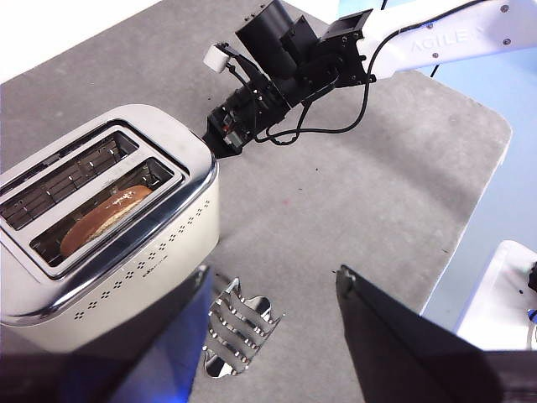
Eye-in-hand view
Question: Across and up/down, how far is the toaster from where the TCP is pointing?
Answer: left by 17.7cm, then down by 11.9cm

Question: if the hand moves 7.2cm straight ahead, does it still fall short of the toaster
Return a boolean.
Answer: true

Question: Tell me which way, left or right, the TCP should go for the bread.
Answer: left

